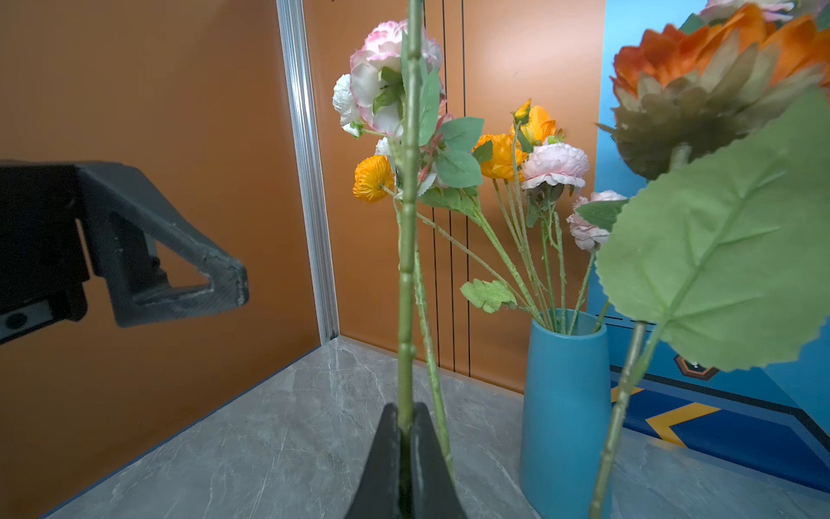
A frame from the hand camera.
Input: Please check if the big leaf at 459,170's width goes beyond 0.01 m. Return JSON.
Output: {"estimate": true}
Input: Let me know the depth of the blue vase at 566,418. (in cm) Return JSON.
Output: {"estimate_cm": 29.9}
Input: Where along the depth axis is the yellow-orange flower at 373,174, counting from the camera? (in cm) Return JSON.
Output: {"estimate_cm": 36.1}
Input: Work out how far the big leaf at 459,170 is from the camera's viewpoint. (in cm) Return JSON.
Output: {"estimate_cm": 23.3}
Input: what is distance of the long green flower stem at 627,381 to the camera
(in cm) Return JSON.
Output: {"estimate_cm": 12.6}
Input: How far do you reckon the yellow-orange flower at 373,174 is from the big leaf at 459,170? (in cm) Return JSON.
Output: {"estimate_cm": 15.5}
